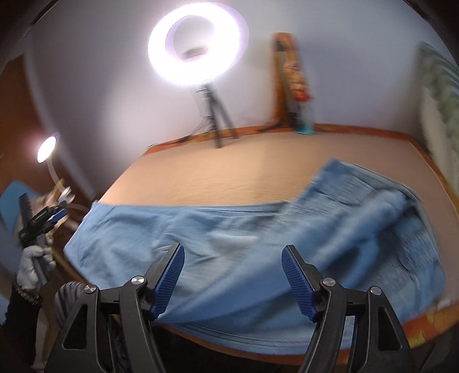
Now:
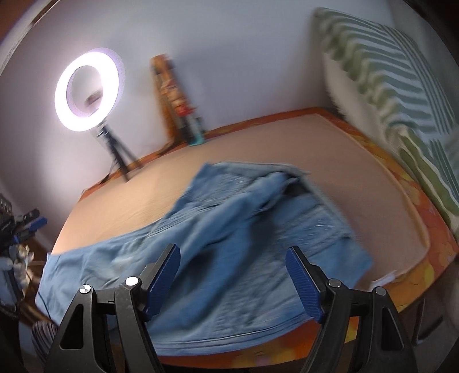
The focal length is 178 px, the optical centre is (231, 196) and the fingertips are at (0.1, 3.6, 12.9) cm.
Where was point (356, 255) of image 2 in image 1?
[439, 277]
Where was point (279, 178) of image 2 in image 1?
[403, 197]
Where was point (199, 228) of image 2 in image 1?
[352, 224]
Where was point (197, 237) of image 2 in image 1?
[353, 233]
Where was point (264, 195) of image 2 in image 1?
[399, 209]
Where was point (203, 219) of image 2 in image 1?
[355, 217]
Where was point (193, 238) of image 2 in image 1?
[345, 232]
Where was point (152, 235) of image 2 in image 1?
[288, 218]
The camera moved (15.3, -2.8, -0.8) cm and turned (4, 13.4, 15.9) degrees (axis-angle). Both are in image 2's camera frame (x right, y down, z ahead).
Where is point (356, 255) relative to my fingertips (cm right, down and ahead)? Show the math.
Match in image 1: (439, 277)
Lens distortion: too large to triangulate
Depth ≈ 16.2 cm
Right of the camera ≈ 14.6 cm
Down from the camera ≈ 6.9 cm
Offset = (right, down, depth) - fingertips = (14.6, 6.9, 16.2) - (0.1, 3.6, 12.9) = (14.5, 3.3, 3.3) cm
Between the fingers? no
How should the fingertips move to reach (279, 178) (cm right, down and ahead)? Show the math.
Match in image 1: (403, 197)
Lens distortion: too large to triangulate
Depth ≈ 25.8 cm
Right of the camera = (x - centre x) × depth / focal length = (279 - 231) × 25.8 / 178 = 7.0 cm
Down from the camera = (y - centre y) × depth / focal length = (178 - 196) × 25.8 / 178 = -2.6 cm
Offset = (right, down, depth) - fingertips = (7.0, -2.6, 25.8) - (0.1, 3.6, 12.9) = (6.9, -6.2, 12.9) cm
Between the fingers? no
